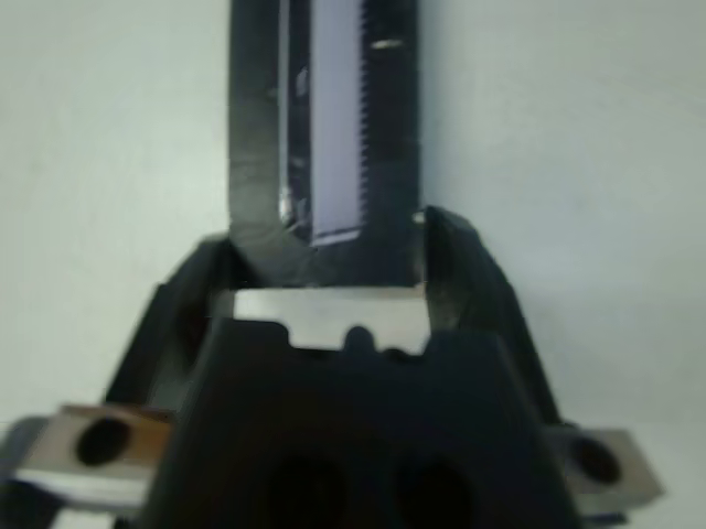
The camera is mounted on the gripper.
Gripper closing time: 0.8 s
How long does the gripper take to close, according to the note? 0.8 s
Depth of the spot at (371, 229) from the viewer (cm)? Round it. approx. 9 cm
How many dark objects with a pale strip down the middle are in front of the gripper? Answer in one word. One
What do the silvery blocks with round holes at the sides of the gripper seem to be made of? Metal
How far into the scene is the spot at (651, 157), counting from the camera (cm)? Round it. approx. 9 cm
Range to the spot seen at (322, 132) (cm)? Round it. approx. 9 cm
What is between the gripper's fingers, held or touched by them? A flat black rectangular object
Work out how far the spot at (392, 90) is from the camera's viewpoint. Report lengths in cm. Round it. approx. 9 cm
